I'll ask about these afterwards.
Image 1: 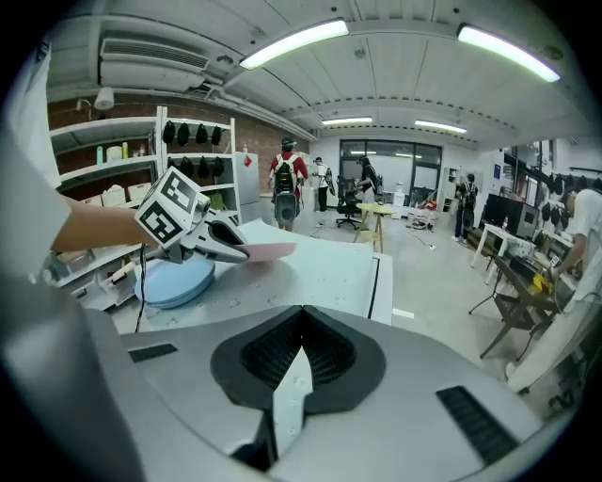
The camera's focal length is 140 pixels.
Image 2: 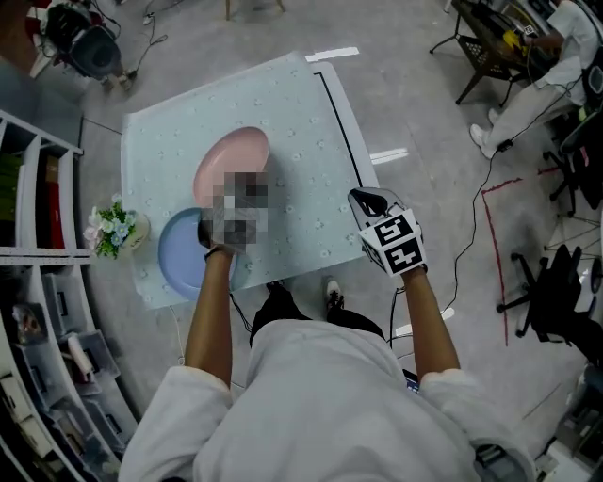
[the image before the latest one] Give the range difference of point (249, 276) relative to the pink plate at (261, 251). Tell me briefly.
The difference in camera distance, point (249, 276) minus the pink plate at (261, 251), is 13 centimeters.
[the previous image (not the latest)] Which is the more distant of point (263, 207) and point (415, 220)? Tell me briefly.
Ranking point (263, 207) and point (415, 220) by depth, the farther comes out as point (415, 220).
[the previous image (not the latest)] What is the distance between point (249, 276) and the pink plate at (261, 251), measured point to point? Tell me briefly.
The pink plate at (261, 251) lies at a distance from point (249, 276) of about 18 centimeters.
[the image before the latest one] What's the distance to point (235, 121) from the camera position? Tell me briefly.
Point (235, 121) is at a depth of 230 centimeters.
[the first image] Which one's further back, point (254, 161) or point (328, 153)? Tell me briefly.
From the camera's viewpoint, the farther of point (254, 161) and point (328, 153) is point (328, 153).
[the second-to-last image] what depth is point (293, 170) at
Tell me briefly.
Relative to the camera, point (293, 170) sits at a depth of 198 centimeters.
